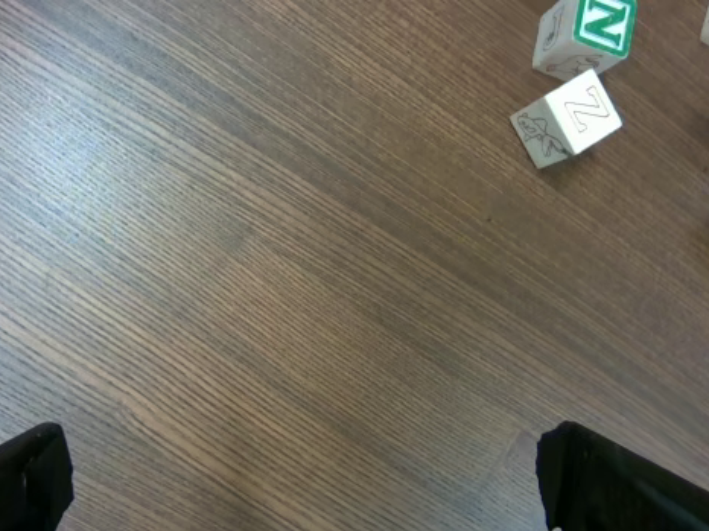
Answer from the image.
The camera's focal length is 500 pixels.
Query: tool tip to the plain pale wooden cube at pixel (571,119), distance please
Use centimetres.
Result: 20.4 centimeters
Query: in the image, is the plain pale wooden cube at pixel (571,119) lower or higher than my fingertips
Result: higher
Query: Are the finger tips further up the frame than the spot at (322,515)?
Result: yes
